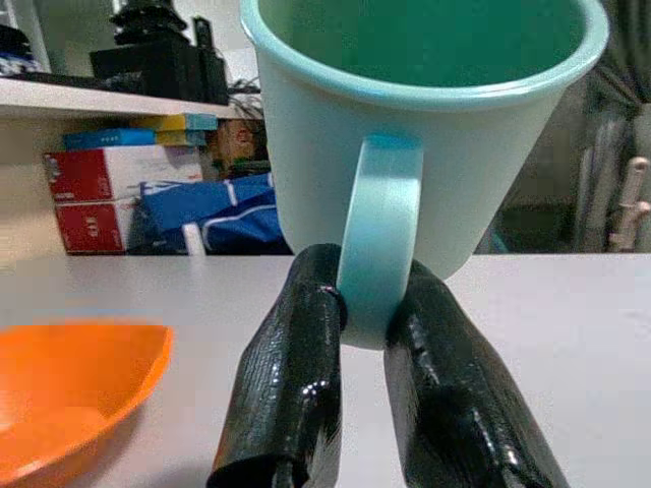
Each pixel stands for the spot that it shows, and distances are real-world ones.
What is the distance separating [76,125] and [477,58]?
3.240 feet

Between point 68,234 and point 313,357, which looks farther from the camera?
point 68,234

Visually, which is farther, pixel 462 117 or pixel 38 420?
pixel 38 420

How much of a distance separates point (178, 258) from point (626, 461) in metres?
0.668

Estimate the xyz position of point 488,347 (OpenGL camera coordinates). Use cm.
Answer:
(2.6, -1.7, -6.6)

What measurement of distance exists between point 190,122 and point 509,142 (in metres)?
0.944

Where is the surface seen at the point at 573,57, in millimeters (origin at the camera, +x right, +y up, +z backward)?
(55, 40, -91)

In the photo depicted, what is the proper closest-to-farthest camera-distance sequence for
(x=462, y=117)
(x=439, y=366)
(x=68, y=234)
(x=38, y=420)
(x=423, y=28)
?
(x=439, y=366) < (x=462, y=117) < (x=423, y=28) < (x=38, y=420) < (x=68, y=234)

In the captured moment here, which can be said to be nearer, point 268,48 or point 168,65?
point 268,48

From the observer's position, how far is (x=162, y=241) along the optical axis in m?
0.820

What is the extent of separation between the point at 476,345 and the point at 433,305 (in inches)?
0.40

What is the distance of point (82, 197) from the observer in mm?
844

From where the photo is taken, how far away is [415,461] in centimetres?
6.5

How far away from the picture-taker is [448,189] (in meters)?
0.100

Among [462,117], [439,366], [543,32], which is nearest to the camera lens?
[439,366]

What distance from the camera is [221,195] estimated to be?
29.96 inches

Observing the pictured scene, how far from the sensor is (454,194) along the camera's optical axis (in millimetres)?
102

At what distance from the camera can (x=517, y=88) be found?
0.270 ft

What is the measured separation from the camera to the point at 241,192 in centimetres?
76.0

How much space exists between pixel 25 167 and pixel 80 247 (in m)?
0.185

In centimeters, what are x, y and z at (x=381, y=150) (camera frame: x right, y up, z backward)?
(1.2, 1.8, -8.4)

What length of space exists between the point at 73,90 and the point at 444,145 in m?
0.805

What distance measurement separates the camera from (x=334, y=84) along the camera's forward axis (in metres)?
0.081
